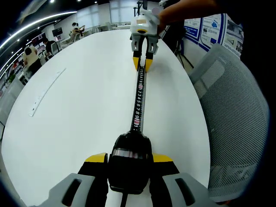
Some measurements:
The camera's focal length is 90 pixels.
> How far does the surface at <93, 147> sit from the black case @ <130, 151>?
Measured point to point, the black case @ <130, 151> and the surface at <93, 147> are 4.5 inches apart.
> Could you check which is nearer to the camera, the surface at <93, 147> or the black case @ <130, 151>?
Between the surface at <93, 147> and the black case @ <130, 151>, the one more in the foreground is the black case @ <130, 151>.
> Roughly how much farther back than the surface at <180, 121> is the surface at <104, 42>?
The surface at <104, 42> is more remote from the camera than the surface at <180, 121> by 14.6 inches.
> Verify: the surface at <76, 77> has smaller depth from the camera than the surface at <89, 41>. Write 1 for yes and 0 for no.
1
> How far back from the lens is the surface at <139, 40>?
Relative to the camera, the surface at <139, 40> sits at a depth of 9.3 inches.
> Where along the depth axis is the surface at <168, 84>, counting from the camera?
The surface at <168, 84> is at a depth of 10.2 inches.
